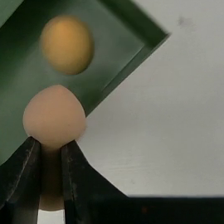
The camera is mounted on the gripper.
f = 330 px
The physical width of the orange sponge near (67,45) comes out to 38 mm.
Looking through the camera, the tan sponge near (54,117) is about 138 mm away.
